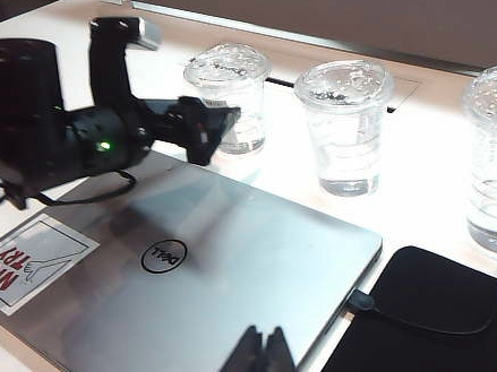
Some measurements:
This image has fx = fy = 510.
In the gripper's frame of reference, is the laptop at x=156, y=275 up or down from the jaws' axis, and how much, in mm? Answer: 244mm down
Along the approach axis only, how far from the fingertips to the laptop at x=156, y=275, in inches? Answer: approx. 10.1in
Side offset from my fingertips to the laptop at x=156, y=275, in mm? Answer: 133mm left
